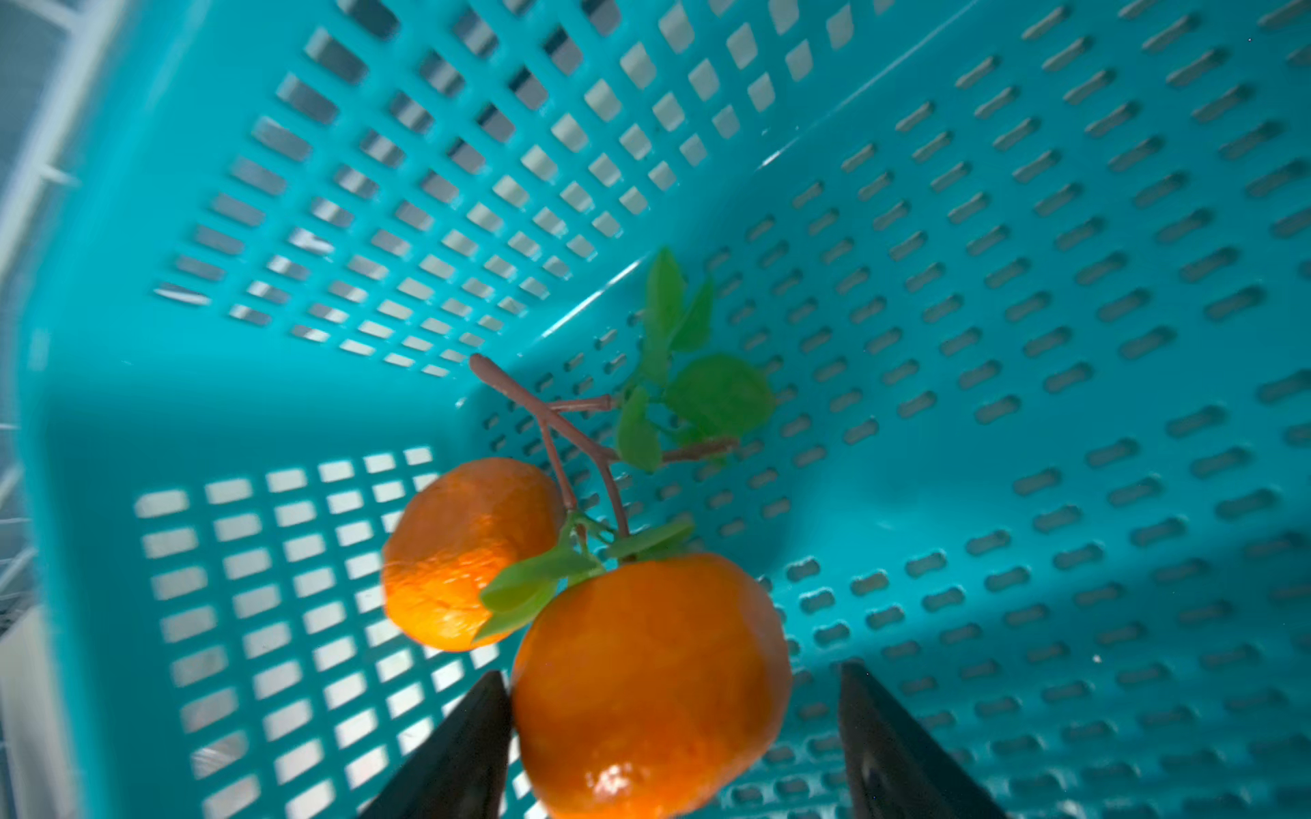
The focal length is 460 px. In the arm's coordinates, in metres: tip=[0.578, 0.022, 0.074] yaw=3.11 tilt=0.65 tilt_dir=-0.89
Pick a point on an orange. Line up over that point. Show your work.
Orange: pixel (653, 675)
Where the gripper would land: (663, 686)
Offset right in the picture ~ 0.005 m, after correcting for the viewing angle (in raw pixels, the point is left of the landing spot)
Offset up in the picture ~ 0.009 m
Picture right, in the arm's axes = (cos(yaw), sin(yaw)) = (cos(3.11), sin(3.11)) = (-1.000, 0.032)
Picture up, in the arm's axes = (-sin(yaw), cos(yaw)) = (-0.032, -1.000)
Move = offset right * picture right + offset up * picture up = 0.005 * (-1.000, 0.032) + 0.009 * (-0.032, -1.000) = (-0.005, -0.009) m
New position = tip + move = (0.578, 0.022) + (-0.005, -0.009) = (0.573, 0.013) m
Distance to move = sqrt((-0.005)**2 + (-0.009)**2) = 0.010 m
Lined up before moving (within 0.02 m)? 0.010 < 0.02, so yes
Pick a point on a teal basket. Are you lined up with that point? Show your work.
Teal basket: pixel (985, 203)
Where the gripper would land: (663, 686)
Offset right in the picture ~ 0.063 m
Offset up in the picture ~ 0.103 m
Picture right, in the arm's axes = (cos(yaw), sin(yaw)) = (cos(3.11), sin(3.11)) = (-1.000, 0.032)
Picture up, in the arm's axes = (-sin(yaw), cos(yaw)) = (-0.032, -1.000)
Move = offset right * picture right + offset up * picture up = 0.063 * (-1.000, 0.032) + 0.103 * (-0.032, -1.000) = (-0.066, -0.101) m
New position = tip + move = (0.578, 0.022) + (-0.066, -0.101) = (0.512, -0.079) m
Distance to move = sqrt((-0.066)**2 + (-0.101)**2) = 0.121 m
Lined up (within 0.02 m)? 0.121 >= 0.02, so no
